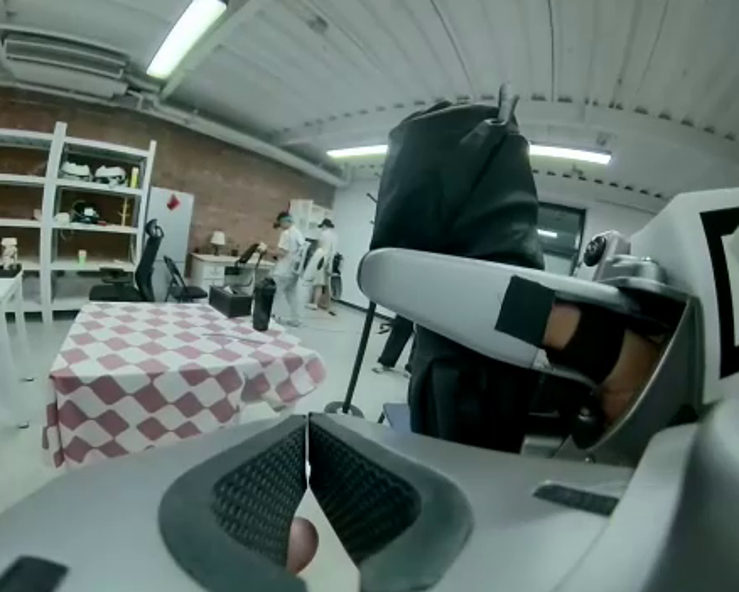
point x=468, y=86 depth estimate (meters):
2.10
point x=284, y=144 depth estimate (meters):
3.70
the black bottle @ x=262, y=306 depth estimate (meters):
0.96
